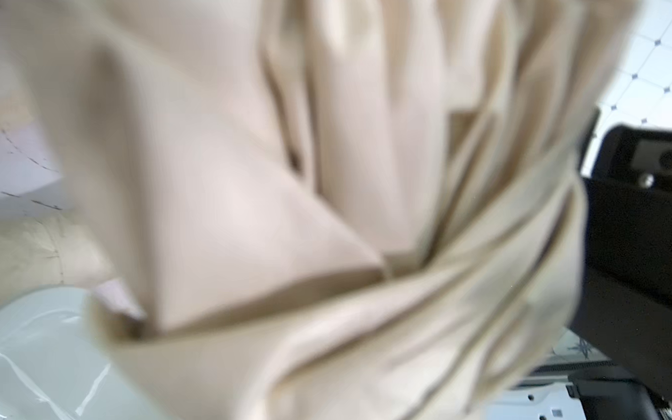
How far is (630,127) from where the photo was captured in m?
0.111

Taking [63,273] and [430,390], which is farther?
[63,273]

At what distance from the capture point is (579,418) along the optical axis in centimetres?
30.7

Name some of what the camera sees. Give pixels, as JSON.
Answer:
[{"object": "fabric", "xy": [333, 165]}]

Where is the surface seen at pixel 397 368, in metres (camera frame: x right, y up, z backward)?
(0.011, -0.027, -0.062)

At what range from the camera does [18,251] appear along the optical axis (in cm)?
21.5

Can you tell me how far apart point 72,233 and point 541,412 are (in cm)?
42.4

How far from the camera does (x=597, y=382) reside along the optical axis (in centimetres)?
31.0

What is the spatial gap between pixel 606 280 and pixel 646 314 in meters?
0.012

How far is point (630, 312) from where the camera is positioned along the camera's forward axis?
9.3 centimetres

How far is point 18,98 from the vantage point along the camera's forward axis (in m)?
0.283

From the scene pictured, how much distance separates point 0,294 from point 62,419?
0.119 m

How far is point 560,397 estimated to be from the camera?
31.8 centimetres

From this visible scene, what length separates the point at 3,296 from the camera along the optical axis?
20.3 cm

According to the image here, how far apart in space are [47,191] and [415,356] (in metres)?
0.346

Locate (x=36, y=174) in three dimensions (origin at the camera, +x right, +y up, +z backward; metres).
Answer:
(-0.253, 0.028, -0.282)
